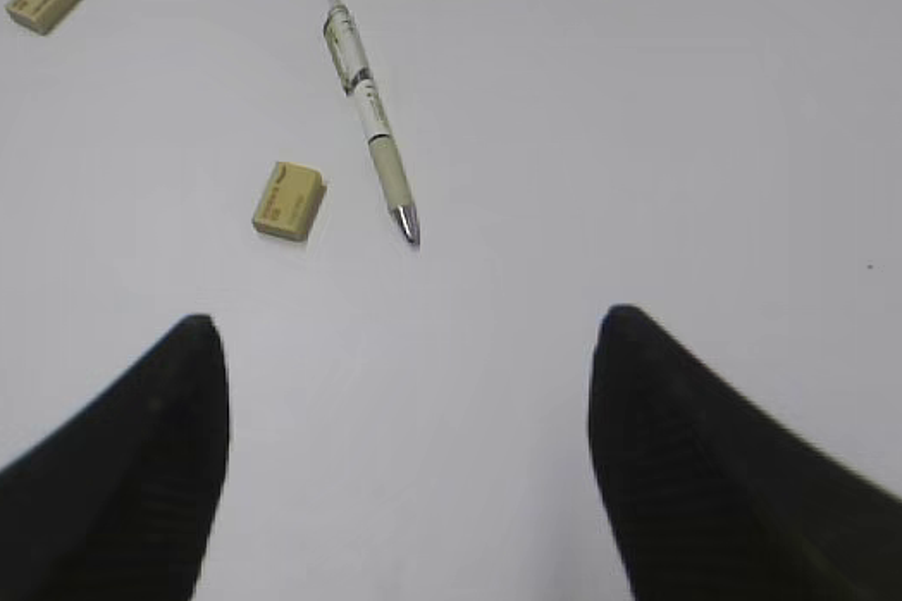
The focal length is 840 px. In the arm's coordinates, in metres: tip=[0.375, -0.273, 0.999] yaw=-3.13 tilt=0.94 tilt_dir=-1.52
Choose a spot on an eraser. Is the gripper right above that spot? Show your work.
Eraser: pixel (284, 214)
Going straight down, the gripper lands at: (441, 559)
Offset right in the image ~ -0.062 m
Offset up in the image ~ 0.138 m
Image right, in the arm's axes = (cos(yaw), sin(yaw)) = (cos(-3.13), sin(-3.13)) = (-1.000, -0.012)
Image up, in the arm's axes = (-sin(yaw), cos(yaw)) = (0.012, -1.000)
Move = offset right * image right + offset up * image up = -0.062 * (-1.000, -0.012) + 0.138 * (0.012, -1.000) = (0.064, -0.137) m
Goal = tip + move = (0.375, -0.273) + (0.064, -0.137) = (0.439, -0.410) m
Length of the move = sqrt(0.064**2 + (-0.137)**2) = 0.151 m
Lined up (within 0.02 m)? 0.151 >= 0.02, so no
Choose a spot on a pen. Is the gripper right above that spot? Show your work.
Pen: pixel (345, 45)
Going straight down, the gripper lands at: (441, 559)
Offset right in the image ~ -0.039 m
Offset up in the image ~ 0.233 m
Image right, in the arm's axes = (cos(yaw), sin(yaw)) = (cos(-3.13), sin(-3.13)) = (-1.000, -0.012)
Image up, in the arm's axes = (-sin(yaw), cos(yaw)) = (0.012, -1.000)
Move = offset right * image right + offset up * image up = -0.039 * (-1.000, -0.012) + 0.233 * (0.012, -1.000) = (0.042, -0.233) m
Goal = tip + move = (0.375, -0.273) + (0.042, -0.233) = (0.417, -0.506) m
Length of the move = sqrt(0.042**2 + (-0.233)**2) = 0.237 m
Lined up (within 0.02 m)? 0.237 >= 0.02, so no
